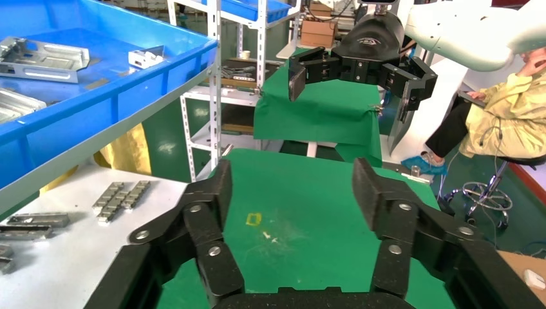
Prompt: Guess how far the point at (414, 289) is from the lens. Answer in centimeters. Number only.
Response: 43.2

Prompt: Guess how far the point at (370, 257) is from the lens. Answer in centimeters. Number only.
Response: 49.6

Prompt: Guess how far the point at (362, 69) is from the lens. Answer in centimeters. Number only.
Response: 31.6

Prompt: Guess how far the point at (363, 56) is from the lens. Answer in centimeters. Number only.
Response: 31.2

